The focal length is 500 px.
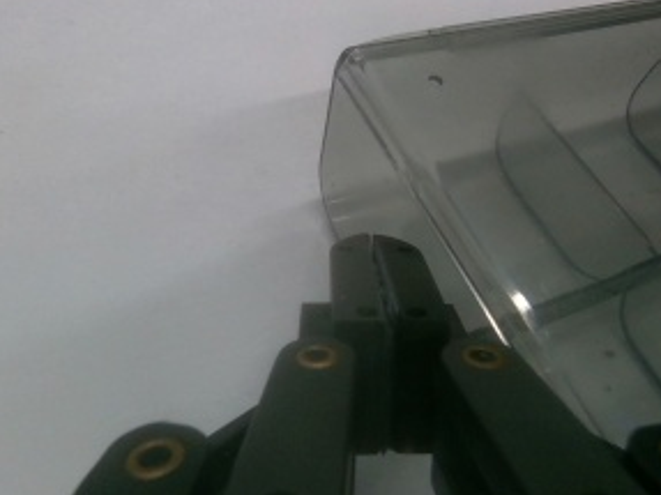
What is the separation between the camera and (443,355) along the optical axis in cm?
6.7

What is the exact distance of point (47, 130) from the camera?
0.15 meters

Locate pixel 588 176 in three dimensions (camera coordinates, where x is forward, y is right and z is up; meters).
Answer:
(0.158, 0.081, 0.022)

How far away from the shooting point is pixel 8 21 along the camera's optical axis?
0.547 ft

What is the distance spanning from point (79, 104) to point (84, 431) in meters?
0.10

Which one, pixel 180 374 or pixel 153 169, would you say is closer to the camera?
pixel 180 374

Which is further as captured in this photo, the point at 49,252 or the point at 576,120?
the point at 576,120

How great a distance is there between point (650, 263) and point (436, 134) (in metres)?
0.07

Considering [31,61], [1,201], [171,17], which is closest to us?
[1,201]

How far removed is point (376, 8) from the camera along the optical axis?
20.0 centimetres

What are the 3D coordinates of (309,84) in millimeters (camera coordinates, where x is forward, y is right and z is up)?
(172, -7, 56)

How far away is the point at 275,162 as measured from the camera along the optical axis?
5.96 inches

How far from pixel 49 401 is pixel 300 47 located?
0.456 ft

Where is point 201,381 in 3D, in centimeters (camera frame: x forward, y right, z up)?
(11.4, -3.0, -3.1)

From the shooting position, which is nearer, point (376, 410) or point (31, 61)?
point (376, 410)

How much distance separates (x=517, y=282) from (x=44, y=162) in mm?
133

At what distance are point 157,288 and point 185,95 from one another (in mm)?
70

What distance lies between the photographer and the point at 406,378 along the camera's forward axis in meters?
0.07

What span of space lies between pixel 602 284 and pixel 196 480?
0.385 ft

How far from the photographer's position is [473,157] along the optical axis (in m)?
0.16

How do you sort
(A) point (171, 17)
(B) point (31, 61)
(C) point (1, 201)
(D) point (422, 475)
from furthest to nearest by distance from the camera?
(A) point (171, 17), (B) point (31, 61), (C) point (1, 201), (D) point (422, 475)

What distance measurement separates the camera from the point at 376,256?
3.54 inches

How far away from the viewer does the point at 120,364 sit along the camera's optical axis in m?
0.11
